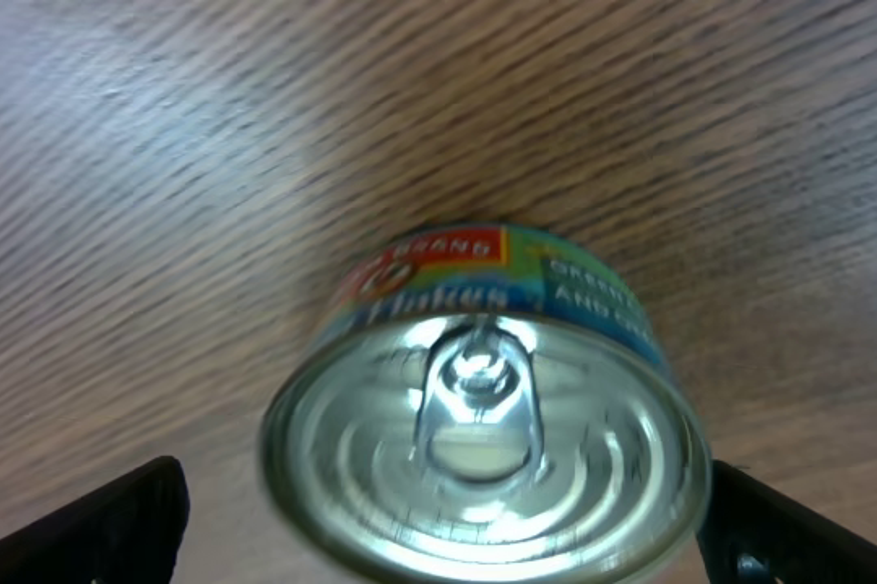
- Give the depth of the can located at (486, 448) relative to the camera.
- 8.4 centimetres
- In the wrist camera image, what side-to-side and up-down translation aligns the tool tip with the can?
- right: 0.8 centimetres / up: 1.3 centimetres
